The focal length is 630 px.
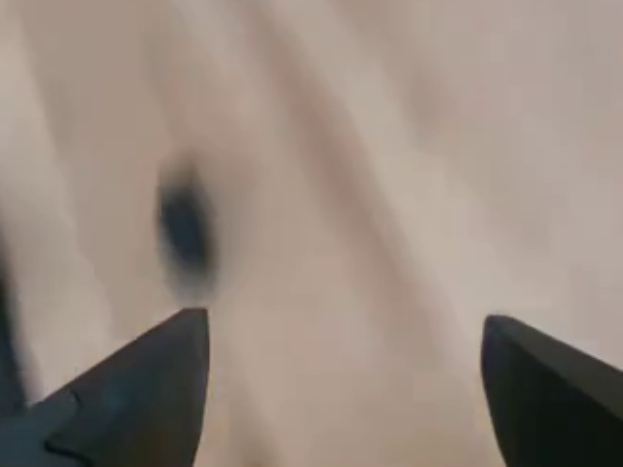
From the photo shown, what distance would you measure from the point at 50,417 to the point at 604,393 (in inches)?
2.51

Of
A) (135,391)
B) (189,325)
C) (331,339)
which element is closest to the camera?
(135,391)

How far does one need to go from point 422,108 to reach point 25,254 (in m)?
0.213

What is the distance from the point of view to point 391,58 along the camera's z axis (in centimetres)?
32.0

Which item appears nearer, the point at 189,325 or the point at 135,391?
the point at 135,391

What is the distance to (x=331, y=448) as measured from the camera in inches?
10.23

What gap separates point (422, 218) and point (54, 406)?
0.235 meters

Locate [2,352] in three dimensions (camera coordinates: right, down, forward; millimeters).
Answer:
(-150, 58, 299)

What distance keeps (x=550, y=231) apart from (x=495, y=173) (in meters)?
0.036

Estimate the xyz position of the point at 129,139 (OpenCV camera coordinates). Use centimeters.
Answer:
(-9.7, -5.0, 33.0)

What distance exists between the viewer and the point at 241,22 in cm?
34.4

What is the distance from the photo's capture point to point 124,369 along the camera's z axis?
0.256ft

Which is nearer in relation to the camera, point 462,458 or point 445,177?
point 462,458

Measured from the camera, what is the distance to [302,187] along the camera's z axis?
0.995 ft

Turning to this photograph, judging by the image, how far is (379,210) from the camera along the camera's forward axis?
0.959 ft

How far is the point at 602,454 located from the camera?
2.88 inches

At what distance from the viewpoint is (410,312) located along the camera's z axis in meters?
0.274

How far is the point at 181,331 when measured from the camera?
92 mm

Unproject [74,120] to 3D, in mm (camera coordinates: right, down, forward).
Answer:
(-131, -63, 340)

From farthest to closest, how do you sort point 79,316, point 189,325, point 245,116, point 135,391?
point 245,116 > point 79,316 > point 189,325 > point 135,391

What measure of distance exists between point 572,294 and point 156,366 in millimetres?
226

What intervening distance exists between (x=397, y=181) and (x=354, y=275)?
5.0 cm

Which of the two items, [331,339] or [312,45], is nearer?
[331,339]
